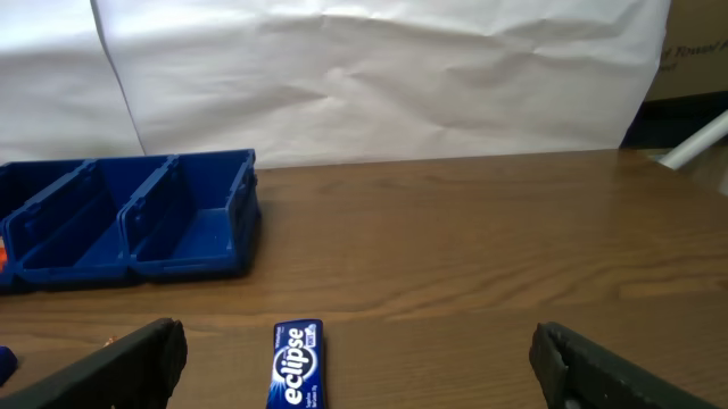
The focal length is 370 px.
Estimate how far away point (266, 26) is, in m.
0.503
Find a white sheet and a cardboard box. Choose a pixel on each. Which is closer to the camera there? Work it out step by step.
White sheet: pixel (375, 78), depth ~ 55.4 cm
Cardboard box: pixel (694, 51), depth ~ 62.2 cm
Depths: 55.4 < 62.2
Closer: white sheet
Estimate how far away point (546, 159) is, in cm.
62.4
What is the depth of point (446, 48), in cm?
53.9
